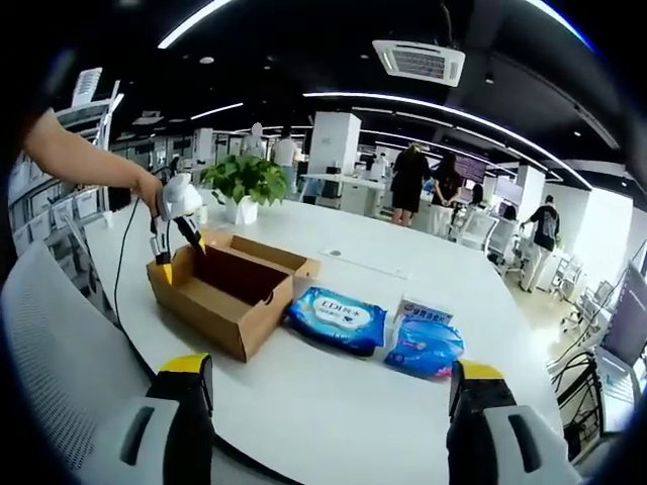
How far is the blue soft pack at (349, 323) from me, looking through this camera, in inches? 14.3 inches
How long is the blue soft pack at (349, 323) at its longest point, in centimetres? 17.4 centimetres
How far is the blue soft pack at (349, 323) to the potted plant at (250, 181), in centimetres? 67.8 centimetres
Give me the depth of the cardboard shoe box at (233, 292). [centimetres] 44.4 centimetres
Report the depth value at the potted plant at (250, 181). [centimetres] 75.9 centimetres
